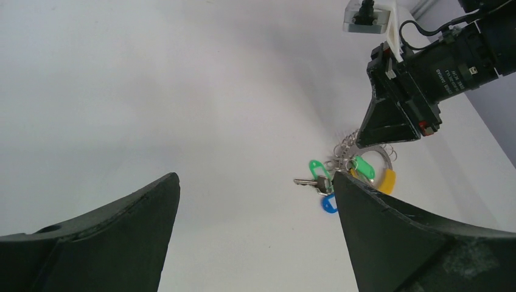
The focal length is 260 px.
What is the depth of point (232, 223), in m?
0.282
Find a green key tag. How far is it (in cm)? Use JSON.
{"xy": [364, 167], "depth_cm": 39.0}
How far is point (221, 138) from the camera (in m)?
0.327
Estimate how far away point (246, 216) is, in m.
0.292
